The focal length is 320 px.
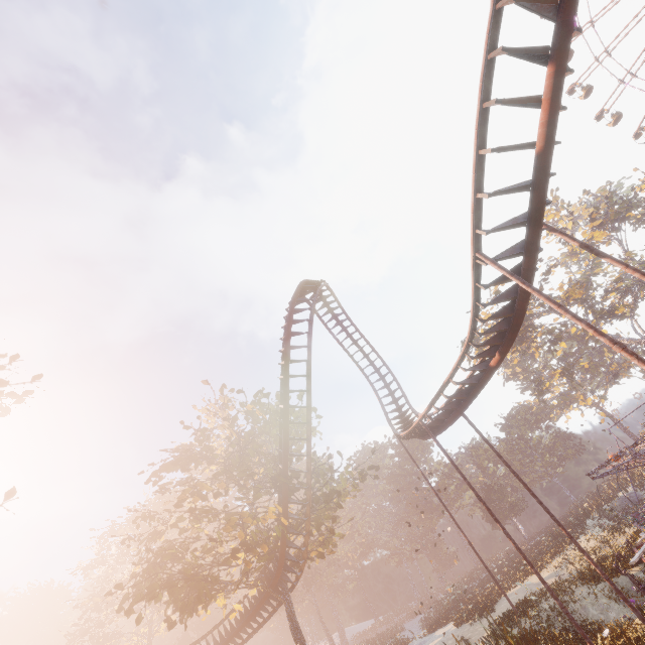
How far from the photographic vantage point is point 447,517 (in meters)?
64.1

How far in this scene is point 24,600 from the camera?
62.0m

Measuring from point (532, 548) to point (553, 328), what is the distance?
26.7 m

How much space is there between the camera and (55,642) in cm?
6141

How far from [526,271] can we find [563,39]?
5.13m

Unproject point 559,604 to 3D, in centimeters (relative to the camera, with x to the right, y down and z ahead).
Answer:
(836, 992, 1136)

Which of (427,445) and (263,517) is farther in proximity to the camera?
(427,445)

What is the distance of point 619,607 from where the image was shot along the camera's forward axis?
13.8 metres

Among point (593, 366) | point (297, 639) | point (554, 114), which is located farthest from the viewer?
point (593, 366)

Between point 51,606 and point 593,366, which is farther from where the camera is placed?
point 51,606

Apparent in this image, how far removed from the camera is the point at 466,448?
260 feet

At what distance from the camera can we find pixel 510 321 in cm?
1133

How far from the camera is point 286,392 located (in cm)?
1902

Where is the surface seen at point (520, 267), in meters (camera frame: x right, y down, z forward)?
(5.93, -1.65, 9.66)

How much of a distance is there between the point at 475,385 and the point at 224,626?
26.7m

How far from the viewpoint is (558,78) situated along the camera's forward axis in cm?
683

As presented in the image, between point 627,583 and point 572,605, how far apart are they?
263 centimetres

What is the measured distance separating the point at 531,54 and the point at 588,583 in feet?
72.9

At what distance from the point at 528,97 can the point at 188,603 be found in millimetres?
25258

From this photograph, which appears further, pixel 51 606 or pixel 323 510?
pixel 51 606

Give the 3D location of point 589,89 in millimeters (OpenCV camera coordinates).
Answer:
(36033, -31537, 43594)

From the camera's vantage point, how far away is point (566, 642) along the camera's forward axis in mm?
11812

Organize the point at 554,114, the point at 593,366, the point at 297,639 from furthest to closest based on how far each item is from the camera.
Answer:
the point at 593,366 → the point at 297,639 → the point at 554,114
